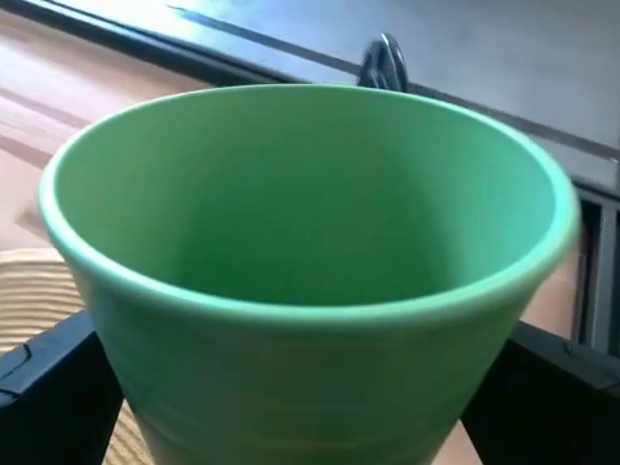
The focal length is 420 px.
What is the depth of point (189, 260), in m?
0.111
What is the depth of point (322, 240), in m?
0.116
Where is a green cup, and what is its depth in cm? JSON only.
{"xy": [313, 233], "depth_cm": 11.6}
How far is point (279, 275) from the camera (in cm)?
12.1
